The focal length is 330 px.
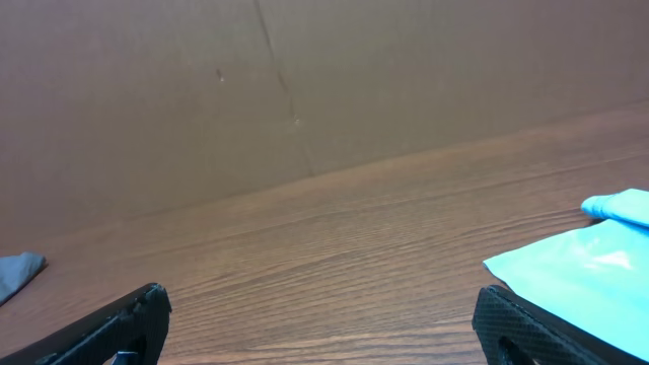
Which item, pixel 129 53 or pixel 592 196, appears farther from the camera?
pixel 129 53

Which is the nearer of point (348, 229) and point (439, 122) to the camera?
point (348, 229)

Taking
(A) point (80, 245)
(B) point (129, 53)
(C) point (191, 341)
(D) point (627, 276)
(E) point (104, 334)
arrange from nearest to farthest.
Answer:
(E) point (104, 334) → (D) point (627, 276) → (C) point (191, 341) → (B) point (129, 53) → (A) point (80, 245)

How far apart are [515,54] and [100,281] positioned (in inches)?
29.99

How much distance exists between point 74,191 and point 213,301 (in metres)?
0.510

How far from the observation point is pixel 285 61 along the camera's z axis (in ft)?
1.816

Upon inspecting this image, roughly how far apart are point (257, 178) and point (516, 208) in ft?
1.485

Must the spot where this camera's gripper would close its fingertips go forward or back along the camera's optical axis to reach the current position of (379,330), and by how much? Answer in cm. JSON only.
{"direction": "forward", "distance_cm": 20.2}

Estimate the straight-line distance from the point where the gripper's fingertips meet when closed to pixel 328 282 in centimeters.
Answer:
28.7

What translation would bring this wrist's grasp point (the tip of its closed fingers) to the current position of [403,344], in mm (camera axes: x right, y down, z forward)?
(69, 104, 183)

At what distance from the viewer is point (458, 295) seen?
0.306 meters

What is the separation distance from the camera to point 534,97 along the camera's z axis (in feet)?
1.828

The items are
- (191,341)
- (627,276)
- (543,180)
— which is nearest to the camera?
(627,276)

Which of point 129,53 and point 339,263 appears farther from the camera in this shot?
point 129,53

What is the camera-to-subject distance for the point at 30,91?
1.935 feet

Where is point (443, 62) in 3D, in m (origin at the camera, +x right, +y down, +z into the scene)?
(0.202, -0.197, 0.542)

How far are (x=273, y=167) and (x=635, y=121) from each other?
1.936 ft

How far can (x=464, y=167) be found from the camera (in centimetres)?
51.0

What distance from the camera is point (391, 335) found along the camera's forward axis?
0.948ft

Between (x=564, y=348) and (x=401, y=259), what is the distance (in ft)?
1.041

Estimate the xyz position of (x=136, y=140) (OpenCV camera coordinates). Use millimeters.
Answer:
(-357, -79, 631)

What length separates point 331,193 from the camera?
561mm

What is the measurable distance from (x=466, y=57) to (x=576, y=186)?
26.3 centimetres

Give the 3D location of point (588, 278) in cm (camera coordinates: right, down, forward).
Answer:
(23.2, 8.4, 28.3)

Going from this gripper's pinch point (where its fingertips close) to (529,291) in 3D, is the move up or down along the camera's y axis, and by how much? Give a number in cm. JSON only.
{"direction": "down", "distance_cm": 6.2}

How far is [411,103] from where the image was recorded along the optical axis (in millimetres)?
576

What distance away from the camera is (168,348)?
350 mm
